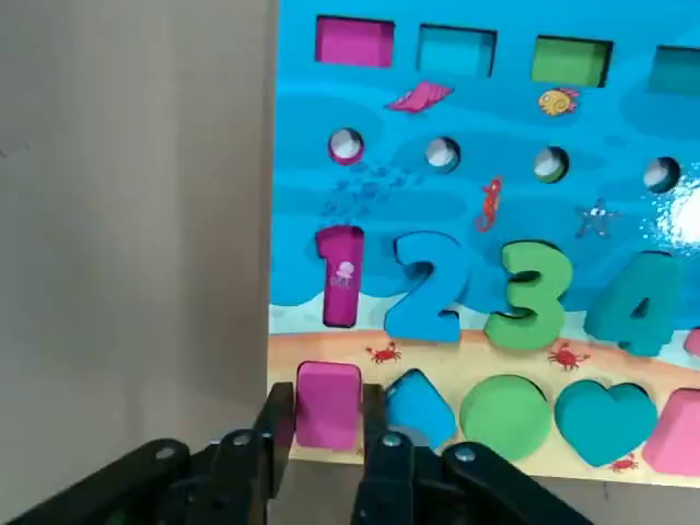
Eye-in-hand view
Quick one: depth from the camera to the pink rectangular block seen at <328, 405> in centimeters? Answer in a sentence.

The distance from the camera to the pink rectangular block seen at <328, 405> is 15 centimeters.

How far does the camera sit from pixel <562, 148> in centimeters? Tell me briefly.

The depth of pixel <562, 148> is 15 centimeters.

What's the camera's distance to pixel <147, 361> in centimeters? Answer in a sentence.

From the look of it, pixel <147, 361> is 17 centimeters from the camera.

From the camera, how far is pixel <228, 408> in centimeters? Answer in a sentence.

From the viewpoint of this photo, pixel <228, 408> is 18 centimeters away.

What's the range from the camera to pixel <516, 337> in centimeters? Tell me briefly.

The photo places pixel <516, 337> at a depth of 16 centimeters.

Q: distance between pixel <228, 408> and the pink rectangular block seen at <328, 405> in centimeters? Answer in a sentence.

In the real scene, pixel <228, 408> and the pink rectangular block seen at <328, 405> are separated by 5 centimeters, point to point.

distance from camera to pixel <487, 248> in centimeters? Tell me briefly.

Pixel <487, 248> lies at roughly 16 centimeters from the camera.

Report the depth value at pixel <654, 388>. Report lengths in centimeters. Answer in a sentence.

Relative to the camera, pixel <654, 388> sits at a depth of 17 centimeters.

